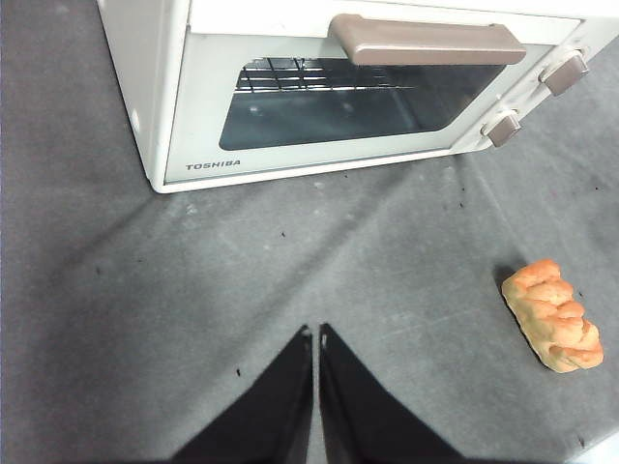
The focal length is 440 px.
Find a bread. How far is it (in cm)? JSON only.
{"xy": [564, 338], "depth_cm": 38.6}
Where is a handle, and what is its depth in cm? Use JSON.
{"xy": [370, 41], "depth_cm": 22.3}
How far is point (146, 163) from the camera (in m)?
0.316
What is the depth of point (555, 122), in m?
0.635
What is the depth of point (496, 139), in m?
0.448
